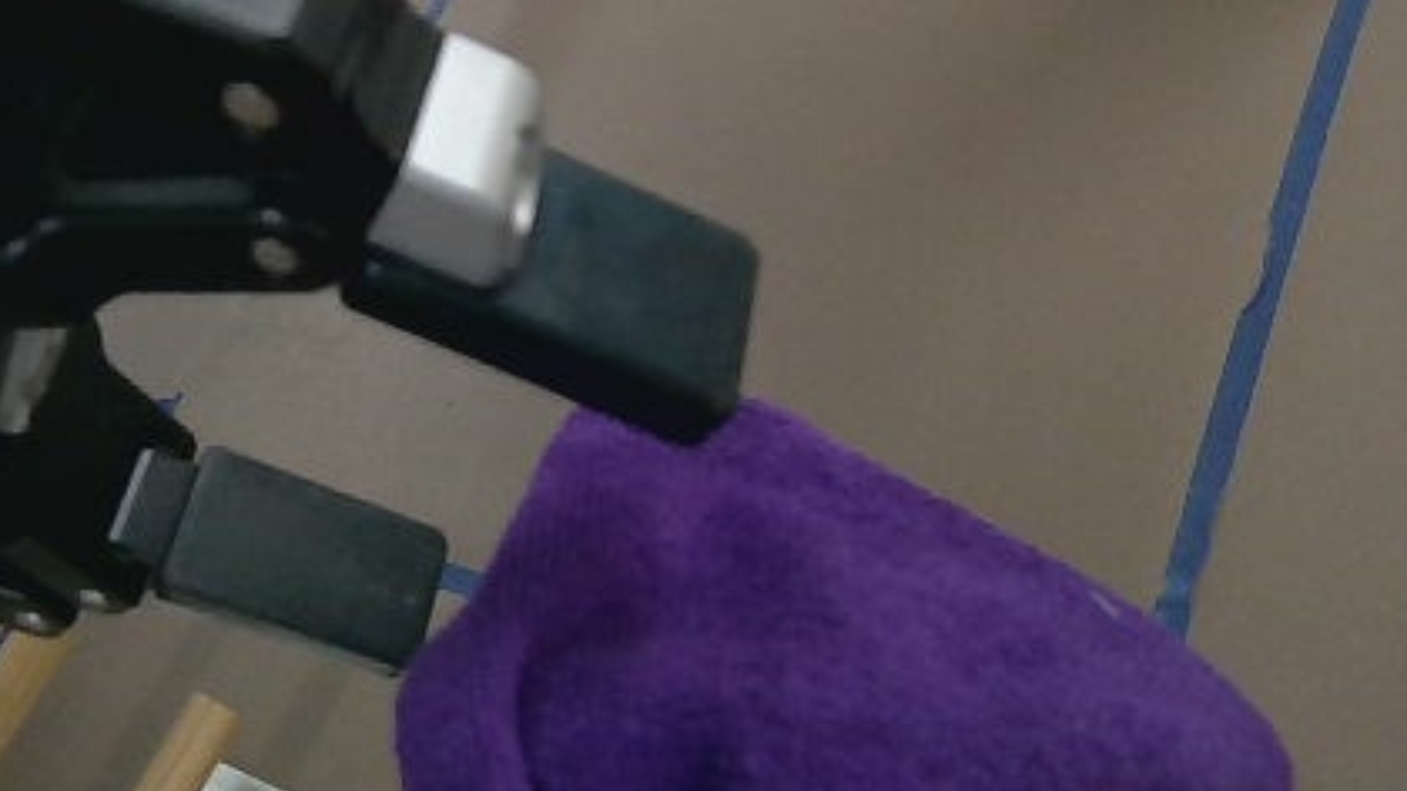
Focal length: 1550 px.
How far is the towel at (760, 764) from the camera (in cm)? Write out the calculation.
Real size ≈ 10.6 cm
Opposite edges: (403, 764), (1288, 764)
Size in pixels = 1288 - 403 = 885 px
Depth = focal length · real size / size in pixels = 1550 · 10.6 / 885 = 18.6 cm
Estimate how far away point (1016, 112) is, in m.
0.57
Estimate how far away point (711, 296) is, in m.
0.16
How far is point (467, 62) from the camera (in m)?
0.15
